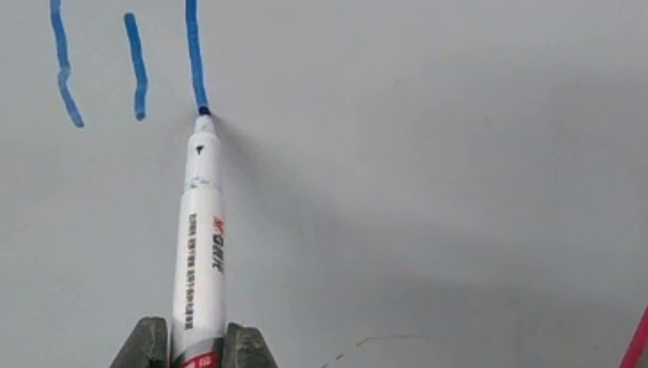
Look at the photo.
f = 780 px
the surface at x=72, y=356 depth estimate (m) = 0.232
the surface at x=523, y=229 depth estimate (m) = 0.243
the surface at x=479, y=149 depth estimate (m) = 0.220
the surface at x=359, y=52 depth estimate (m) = 0.194
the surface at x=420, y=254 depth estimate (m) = 0.239
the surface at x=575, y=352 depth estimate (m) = 0.288
